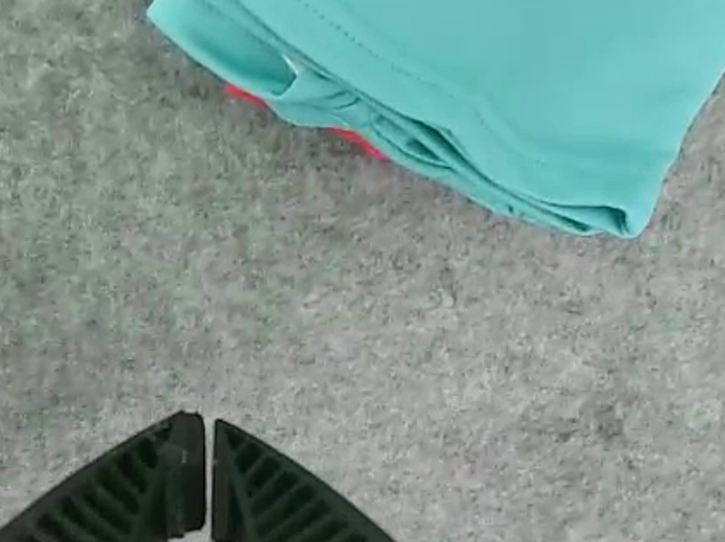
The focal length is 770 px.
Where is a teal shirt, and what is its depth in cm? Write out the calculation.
Position in the image: (529, 49)
Opposite edges: (209, 67), (724, 67)
Apparent size = 724 - 209 = 515 px
Actual size ≈ 13.8 cm
Depth = focal length * actual size / apparent size = 770 * 13.8 / 515 = 20.6 cm
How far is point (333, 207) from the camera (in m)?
0.250
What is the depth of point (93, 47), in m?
0.222
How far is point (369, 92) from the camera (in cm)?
19.7
